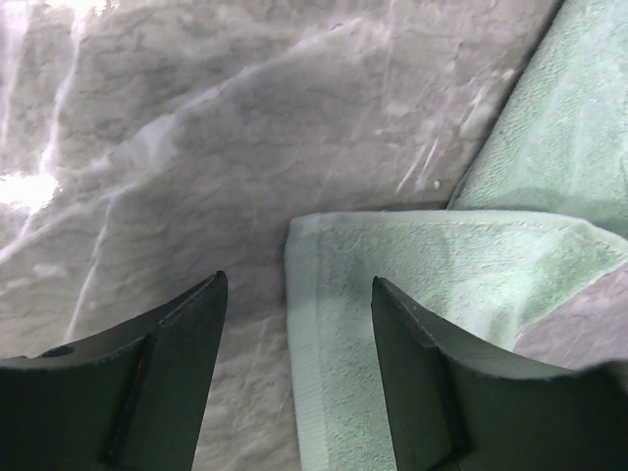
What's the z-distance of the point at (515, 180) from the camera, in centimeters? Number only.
19.3
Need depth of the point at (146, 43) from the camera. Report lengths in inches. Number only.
4.4
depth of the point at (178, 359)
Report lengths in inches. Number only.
3.9
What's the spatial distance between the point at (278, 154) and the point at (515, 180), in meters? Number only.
0.126
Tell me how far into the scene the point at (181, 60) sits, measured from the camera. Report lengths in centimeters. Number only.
11.7
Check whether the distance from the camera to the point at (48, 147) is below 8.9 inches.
Yep
